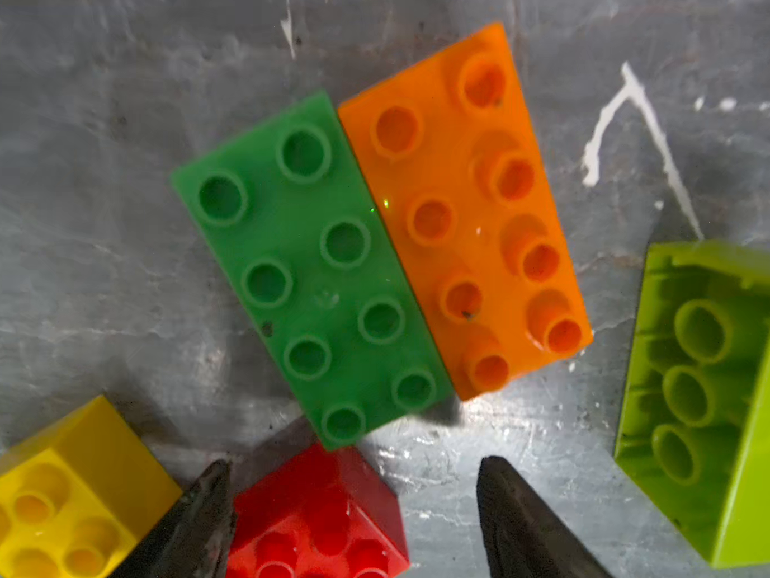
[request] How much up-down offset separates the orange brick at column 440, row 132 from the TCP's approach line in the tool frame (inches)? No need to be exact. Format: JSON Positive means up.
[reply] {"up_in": 3}
